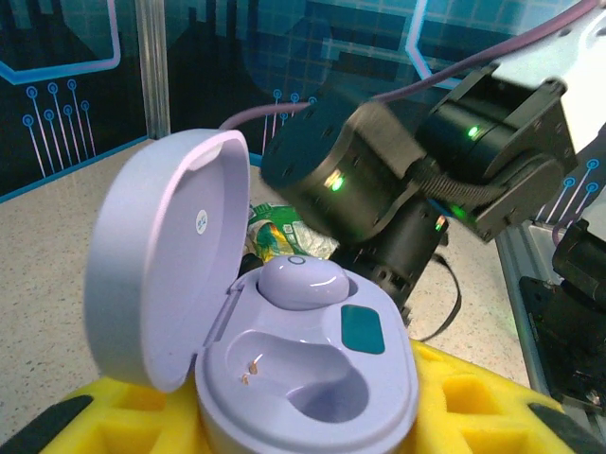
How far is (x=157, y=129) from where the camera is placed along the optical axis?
0.822 m

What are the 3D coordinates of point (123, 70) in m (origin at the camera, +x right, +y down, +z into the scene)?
(-0.352, -0.306, 0.716)

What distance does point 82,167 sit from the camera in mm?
663

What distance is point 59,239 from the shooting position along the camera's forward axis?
467 millimetres

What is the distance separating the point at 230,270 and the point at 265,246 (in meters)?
0.359

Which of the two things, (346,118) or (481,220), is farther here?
(481,220)

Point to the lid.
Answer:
(156, 260)

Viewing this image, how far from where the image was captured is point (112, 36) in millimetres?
669

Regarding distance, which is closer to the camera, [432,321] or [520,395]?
[520,395]

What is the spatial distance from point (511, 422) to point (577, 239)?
39.7cm

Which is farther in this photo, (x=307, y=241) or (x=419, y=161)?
(x=307, y=241)

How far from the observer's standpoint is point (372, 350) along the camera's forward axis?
0.222 feet

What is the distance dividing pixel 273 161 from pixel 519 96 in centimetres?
14.1

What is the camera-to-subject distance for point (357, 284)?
0.294ft

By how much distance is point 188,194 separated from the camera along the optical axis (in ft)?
0.242

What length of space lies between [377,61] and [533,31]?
0.466m

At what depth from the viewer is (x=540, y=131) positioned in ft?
0.622

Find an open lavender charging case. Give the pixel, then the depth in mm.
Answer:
[312,364], 67 mm

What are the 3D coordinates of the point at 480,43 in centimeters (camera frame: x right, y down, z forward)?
(28.5, -29.4, 58.5)
